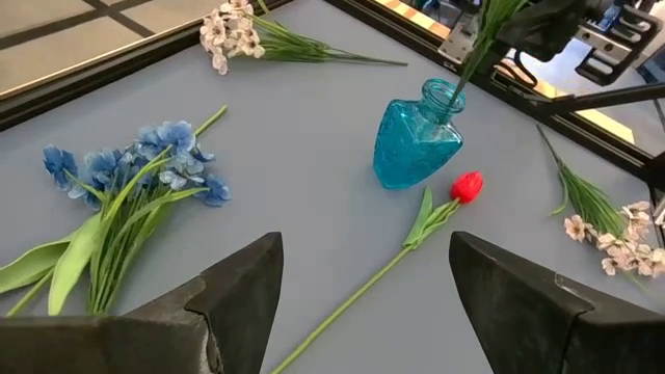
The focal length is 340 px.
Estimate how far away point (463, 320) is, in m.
0.33
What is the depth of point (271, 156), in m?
0.38
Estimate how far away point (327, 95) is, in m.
0.48
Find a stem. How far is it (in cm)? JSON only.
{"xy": [35, 289], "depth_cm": 23.8}
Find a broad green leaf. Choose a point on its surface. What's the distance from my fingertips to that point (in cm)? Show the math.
Where the fingertips would meet: pixel (367, 249), depth ≈ 11.0 cm
Broad green leaf: pixel (86, 242), depth ≈ 25.3 cm
Ahead = object depth − fingertip depth = 25.3 − 11.0 = 14.3 cm
Right of the fingertips ≈ -19.9 cm
Down from the fingertips ≈ 2.1 cm
Straight-line distance = √(ahead² + right² + down²) = √(14.3² + (-19.9)² + 2.1²) = 24.6 cm
